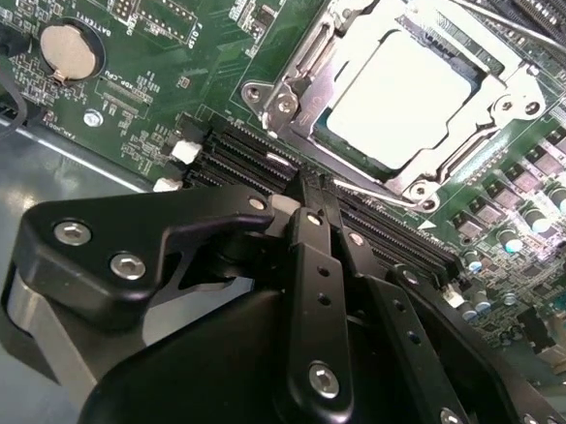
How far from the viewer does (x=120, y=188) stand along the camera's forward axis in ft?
0.560

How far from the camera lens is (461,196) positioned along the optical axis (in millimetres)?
174

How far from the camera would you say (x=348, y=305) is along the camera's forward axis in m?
0.104

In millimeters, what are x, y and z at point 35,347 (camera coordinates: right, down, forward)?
(-49, 27, 74)

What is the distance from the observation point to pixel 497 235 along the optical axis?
7.34 inches

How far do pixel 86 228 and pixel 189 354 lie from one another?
0.102 ft

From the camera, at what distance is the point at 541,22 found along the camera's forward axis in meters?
0.130

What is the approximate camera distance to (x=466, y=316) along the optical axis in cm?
21.1

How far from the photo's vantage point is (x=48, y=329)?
67mm

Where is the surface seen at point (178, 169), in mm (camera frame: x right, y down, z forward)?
(-42, -17, 155)

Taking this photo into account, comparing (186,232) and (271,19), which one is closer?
(186,232)

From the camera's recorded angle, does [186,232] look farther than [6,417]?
No

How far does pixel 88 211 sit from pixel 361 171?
11.6cm

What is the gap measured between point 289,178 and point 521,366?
175mm

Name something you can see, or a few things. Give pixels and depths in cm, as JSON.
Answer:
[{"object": "cover", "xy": [466, 149], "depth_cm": 15.7}]

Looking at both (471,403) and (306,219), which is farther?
(306,219)

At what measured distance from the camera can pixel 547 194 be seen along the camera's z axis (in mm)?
171

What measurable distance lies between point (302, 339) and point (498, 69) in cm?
13.0
